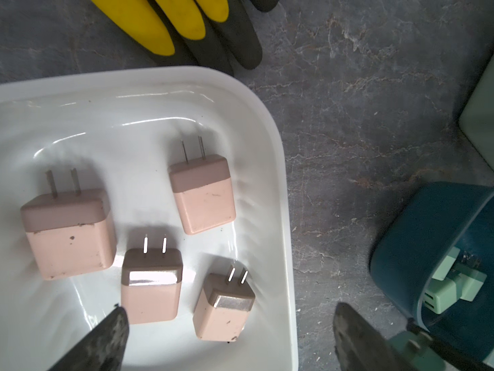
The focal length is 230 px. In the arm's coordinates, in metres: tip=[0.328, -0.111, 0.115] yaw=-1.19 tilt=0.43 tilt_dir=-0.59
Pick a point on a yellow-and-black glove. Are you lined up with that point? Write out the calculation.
Yellow-and-black glove: at (185, 34)
Going straight down, the gripper lands at: (184, 236)
Gap right in the picture ~ 0.002 m
Gap up in the picture ~ 0.129 m
Picture right, in the arm's axes = (cos(yaw), sin(yaw)) = (cos(-1.19), sin(-1.19)) = (0.372, -0.928)
Picture up, in the arm's axes = (-sin(yaw), cos(yaw)) = (0.928, 0.372)
Move = gap right * picture right + gap up * picture up = 0.002 * (0.372, -0.928) + 0.129 * (0.928, 0.372) = (0.120, 0.046) m
Goal = tip + move = (0.328, -0.111) + (0.120, 0.046) = (0.448, -0.065) m
Length of the move = sqrt(0.120**2 + 0.046**2) = 0.129 m
Lined up (within 0.02 m)? 0.129 >= 0.02, so no
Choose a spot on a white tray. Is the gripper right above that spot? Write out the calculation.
White tray: at (106, 124)
Going straight down, the gripper lands at: (184, 236)
Gap right in the picture ~ -0.048 m
Gap up in the picture ~ 0.080 m
Picture right, in the arm's axes = (cos(yaw), sin(yaw)) = (cos(-1.19), sin(-1.19)) = (0.372, -0.928)
Picture up, in the arm's axes = (-sin(yaw), cos(yaw)) = (0.928, 0.372)
Move = gap right * picture right + gap up * picture up = -0.048 * (0.372, -0.928) + 0.080 * (0.928, 0.372) = (0.056, 0.074) m
Goal = tip + move = (0.328, -0.111) + (0.056, 0.074) = (0.384, -0.037) m
Length of the move = sqrt(0.056**2 + 0.074**2) = 0.093 m
Lined up (within 0.02 m)? 0.093 >= 0.02, so no
